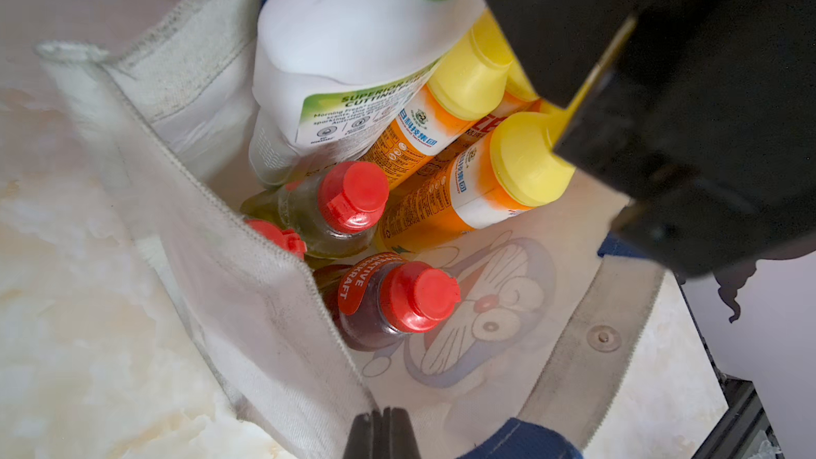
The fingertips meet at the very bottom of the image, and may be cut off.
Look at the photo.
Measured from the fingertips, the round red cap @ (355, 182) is 4.0in away.
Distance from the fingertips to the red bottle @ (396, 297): 2.6in.
